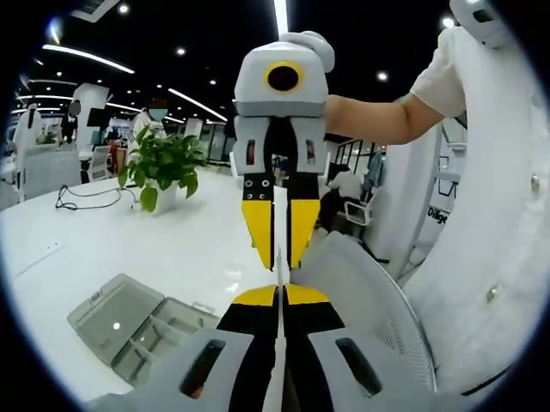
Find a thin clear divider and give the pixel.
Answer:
(280, 285)

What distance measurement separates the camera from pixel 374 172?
2500 millimetres

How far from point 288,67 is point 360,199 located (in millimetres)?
2828

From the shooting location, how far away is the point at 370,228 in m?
2.46

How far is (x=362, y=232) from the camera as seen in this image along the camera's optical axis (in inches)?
104.35

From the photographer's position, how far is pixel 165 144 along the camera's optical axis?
526 millimetres

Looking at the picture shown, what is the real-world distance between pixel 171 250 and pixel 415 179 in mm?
2261

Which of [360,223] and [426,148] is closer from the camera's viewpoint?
[426,148]

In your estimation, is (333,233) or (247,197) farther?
(333,233)

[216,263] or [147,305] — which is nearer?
[147,305]

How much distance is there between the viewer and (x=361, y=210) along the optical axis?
2.43m

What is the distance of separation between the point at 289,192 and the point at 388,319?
20.4 centimetres

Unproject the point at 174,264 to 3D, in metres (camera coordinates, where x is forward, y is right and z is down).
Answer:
(0.347, -0.237, 0.135)

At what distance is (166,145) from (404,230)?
2259mm

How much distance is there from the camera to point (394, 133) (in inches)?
10.36

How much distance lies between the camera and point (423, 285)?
14.4 centimetres

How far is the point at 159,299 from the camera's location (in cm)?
20.9

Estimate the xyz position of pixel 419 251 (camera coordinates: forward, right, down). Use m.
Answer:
(1.084, 1.117, 0.371)
